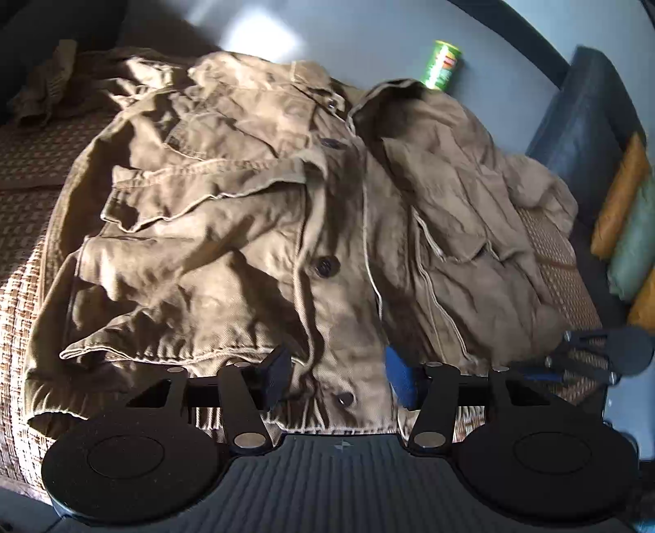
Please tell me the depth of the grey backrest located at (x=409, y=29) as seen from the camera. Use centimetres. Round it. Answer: 53
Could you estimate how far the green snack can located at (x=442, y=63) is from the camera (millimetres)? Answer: 557
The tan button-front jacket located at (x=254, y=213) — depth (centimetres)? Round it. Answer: 21
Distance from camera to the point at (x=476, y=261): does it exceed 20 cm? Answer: Yep.
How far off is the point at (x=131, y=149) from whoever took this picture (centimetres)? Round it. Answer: 23
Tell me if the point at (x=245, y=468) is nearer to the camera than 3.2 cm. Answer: Nope.
